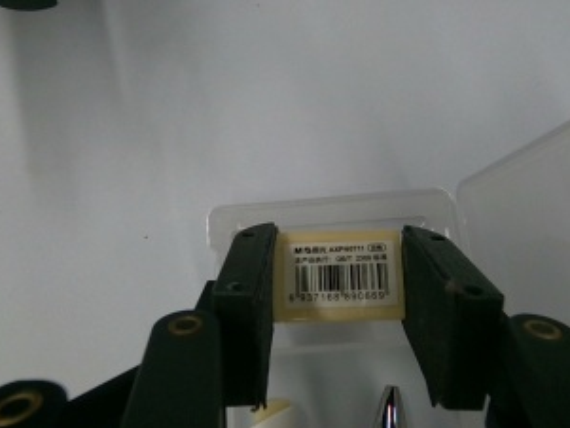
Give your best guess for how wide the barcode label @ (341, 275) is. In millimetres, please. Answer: 14
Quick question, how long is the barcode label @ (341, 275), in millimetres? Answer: 24
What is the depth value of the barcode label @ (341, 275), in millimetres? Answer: 88
